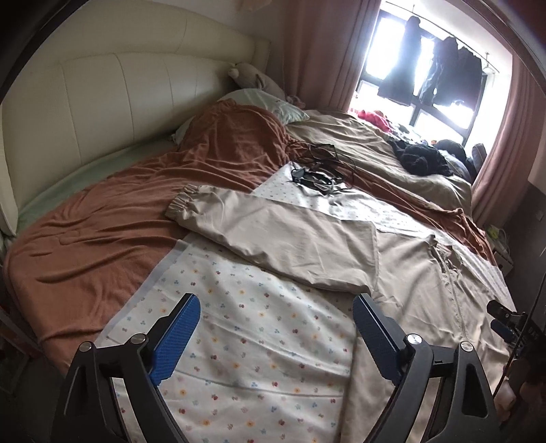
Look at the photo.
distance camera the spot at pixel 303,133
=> Its depth is about 93.1cm.
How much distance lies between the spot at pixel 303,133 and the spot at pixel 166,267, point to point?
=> About 89.9cm, straight-line.
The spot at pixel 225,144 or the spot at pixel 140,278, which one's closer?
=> The spot at pixel 140,278 is in front.
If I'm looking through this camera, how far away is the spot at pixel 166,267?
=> About 29.7cm.
